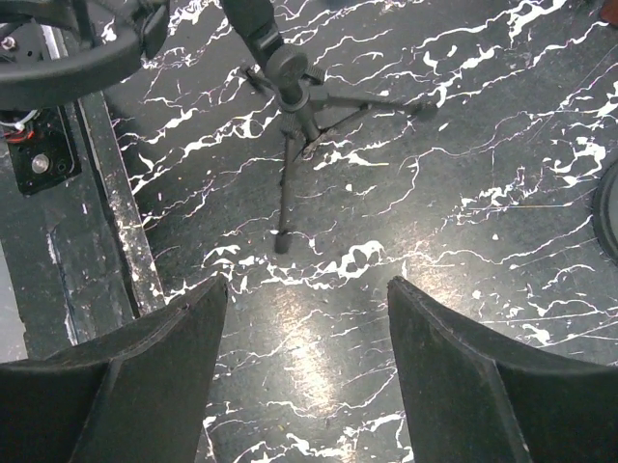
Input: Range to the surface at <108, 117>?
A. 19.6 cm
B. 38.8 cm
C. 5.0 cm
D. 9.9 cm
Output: B
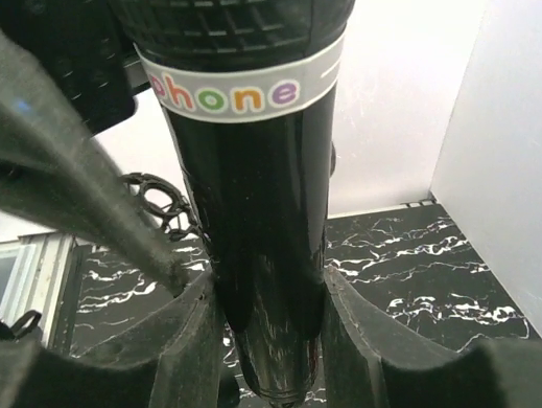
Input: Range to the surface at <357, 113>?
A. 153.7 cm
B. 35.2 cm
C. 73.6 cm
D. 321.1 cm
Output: C
